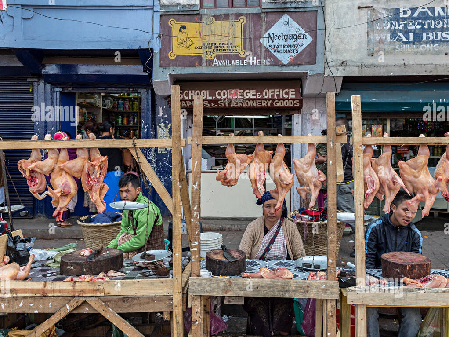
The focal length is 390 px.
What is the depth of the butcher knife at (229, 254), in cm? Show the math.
Edge pixels: (221, 244), (237, 260)
Real size parallel to the image plane: about 19.6 cm
Size in the image = sqrt((237 - 221)^2 + (260 - 244)^2) = 23 px
Distance = focal length * real size / size in the image = 390 * 19.6 / 23 = 332.3 cm
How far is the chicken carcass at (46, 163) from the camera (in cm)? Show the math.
Edge pixels: (50, 134), (30, 170)
Real size parallel to the image plane: about 36.3 cm
Size in the image = sqrt((50 - 30)^2 + (170 - 134)^2) = 41 px
Distance = focal length * real size / size in the image = 390 * 36.3 / 41 = 345.3 cm
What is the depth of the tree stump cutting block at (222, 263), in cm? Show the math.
Edge pixels: (206, 262), (245, 262)
Real size parallel to the image plane: about 34.2 cm
Size in the image = 245 - 206 = 39 px
Distance = focal length * real size / size in the image = 390 * 34.2 / 39 = 342.0 cm
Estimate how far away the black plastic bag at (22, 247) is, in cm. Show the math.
Edge pixels: (25, 237), (21, 265)
Real size parallel to the image plane: about 27.5 cm
Size in the image = sqrt((25 - 21)^2 + (265 - 237)^2) = 28 px
Distance = focal length * real size / size in the image = 390 * 27.5 / 28 = 383.0 cm
